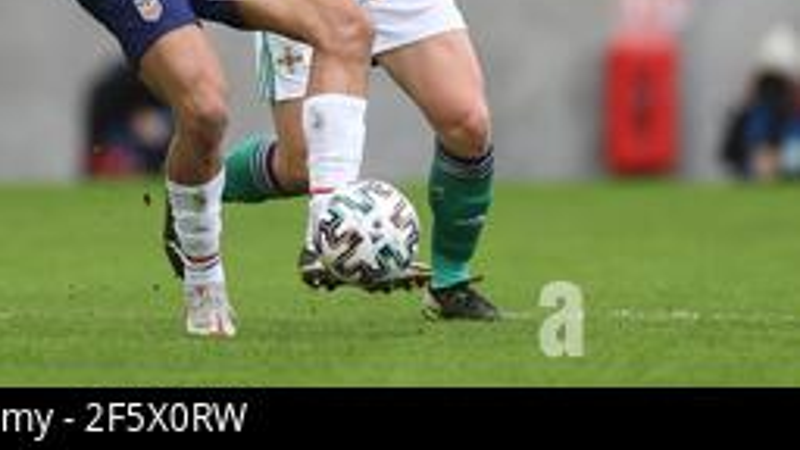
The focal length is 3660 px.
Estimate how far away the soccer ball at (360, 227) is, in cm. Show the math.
Endpoints: (368, 178), (369, 289)
Physical span ≈ 25.6 cm
Span in pixels = √((369 - 368)² + (289 - 178)²) = 111 px
Distance = focal length × physical span / span in pixels = 3660 × 25.6 / 111 = 844.1 cm
